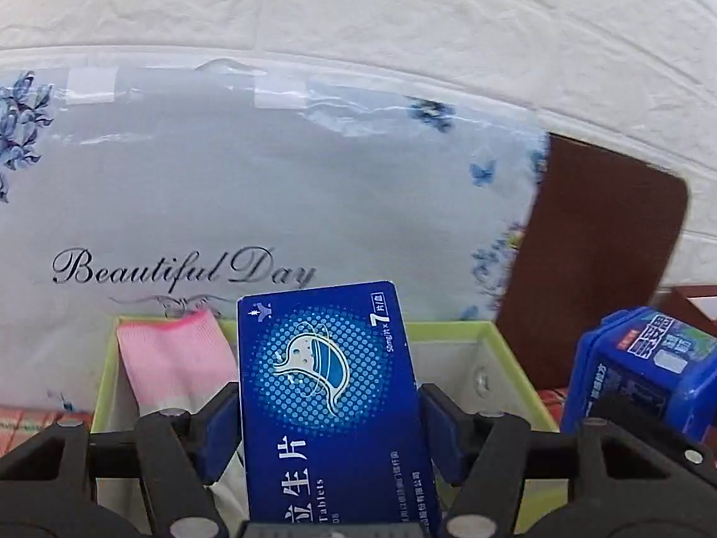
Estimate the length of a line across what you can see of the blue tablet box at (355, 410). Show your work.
Real span ≈ 5.3 cm
Edges: (242, 423), (418, 404)
Apparent span = √((418 − 242)² + (423 − 404)²) = 177 px
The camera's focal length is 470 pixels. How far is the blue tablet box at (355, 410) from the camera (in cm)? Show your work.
Distance = focal length × real span / apparent span = 470 × 5.3 / 177 = 14.1 cm
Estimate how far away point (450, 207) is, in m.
0.31
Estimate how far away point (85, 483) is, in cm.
7.2
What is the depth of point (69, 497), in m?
0.06
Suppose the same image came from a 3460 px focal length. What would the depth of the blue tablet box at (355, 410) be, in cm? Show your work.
Distance = focal length × real span / apparent span = 3460 × 5.3 / 177 = 103.6 cm
